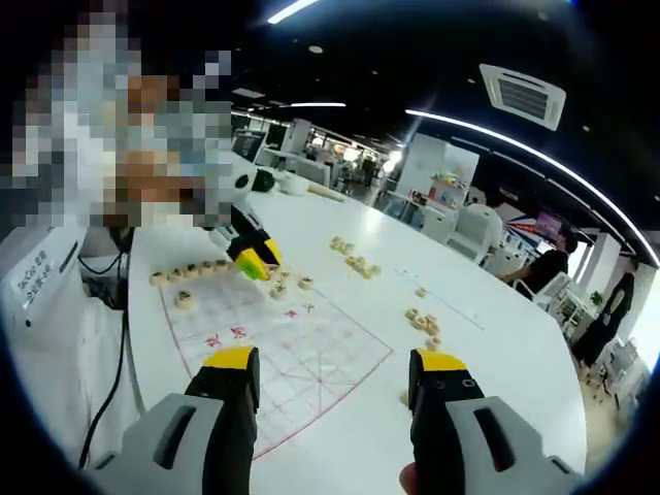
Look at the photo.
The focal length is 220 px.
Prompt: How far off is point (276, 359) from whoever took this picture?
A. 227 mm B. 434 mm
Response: A. 227 mm

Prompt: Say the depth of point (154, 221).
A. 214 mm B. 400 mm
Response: B. 400 mm

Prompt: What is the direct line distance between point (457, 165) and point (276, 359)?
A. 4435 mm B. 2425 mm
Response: A. 4435 mm

